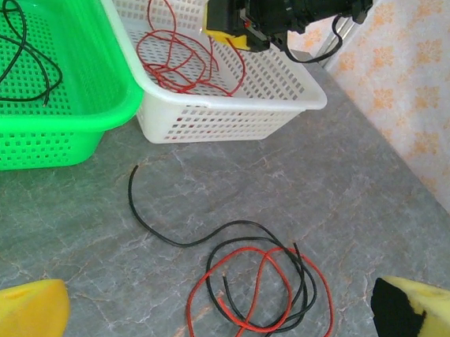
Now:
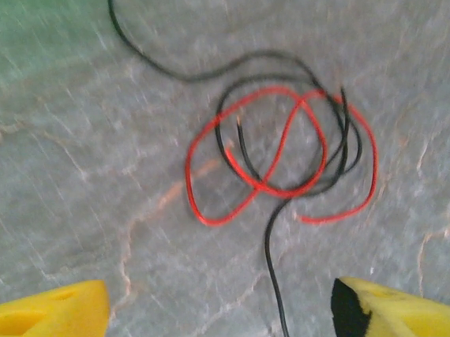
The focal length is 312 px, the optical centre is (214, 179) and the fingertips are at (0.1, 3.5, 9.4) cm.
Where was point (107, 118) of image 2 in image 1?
[128, 279]
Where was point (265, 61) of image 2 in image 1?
[238, 227]
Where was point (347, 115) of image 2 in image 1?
[302, 262]
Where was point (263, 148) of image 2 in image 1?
[243, 294]
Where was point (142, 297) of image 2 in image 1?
out of view
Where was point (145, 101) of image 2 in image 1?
[155, 264]
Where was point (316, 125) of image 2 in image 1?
[281, 272]
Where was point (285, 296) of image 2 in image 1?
out of view
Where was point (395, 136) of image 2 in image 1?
[341, 276]
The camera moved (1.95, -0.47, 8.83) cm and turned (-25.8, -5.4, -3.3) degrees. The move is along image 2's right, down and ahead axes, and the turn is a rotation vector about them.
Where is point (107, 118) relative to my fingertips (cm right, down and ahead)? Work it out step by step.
Match in image 1: (128, 279)
Lens distortion: small
With the camera's turn undone = (128, 279) rotated by (25.8, 5.4, 3.3) degrees = (160, 130)
Disparity in x = 160 − 107 = 53 px
Pixels from centre = 160 − 214 = -54 px
Depth = (focal length × move right − pixels from centre × move ahead) / disparity = (312 × 1.95 − (-54) × 8.83) / 53 = (608.4 − (-476.82)) / 53 = 1085.22 / 53 = 20.5 cm
Right of the camera = (x − centre x) × depth / focal length = (107 − 214) × 20.5 / 312 = -7.0 cm
Down from the camera = (y − centre y) × depth / focal length = (118 − 179) × 20.5 / 312 = -4.0 cm
Offset = (right, down, depth) − fingertips = (-7.0, -4.0, 20.5) − (0.1, 3.5, 9.4) = (-7.1, -7.5, 11.1) cm
Would closing now pinch that exact spot? no
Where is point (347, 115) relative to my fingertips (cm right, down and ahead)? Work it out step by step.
Match in image 1: (302, 262)
Lens distortion: small, but there's too little parallax to triangulate reliably
Estimated depth ≈ 26.3 cm
Right of the camera ≈ 11.4 cm
Down from the camera ≈ -5.4 cm
Offset = (right, down, depth) − fingertips = (11.4, -5.4, 26.3) − (0.1, 3.5, 9.4) = (11.3, -8.9, 16.9) cm
Would closing now pinch that exact spot? no
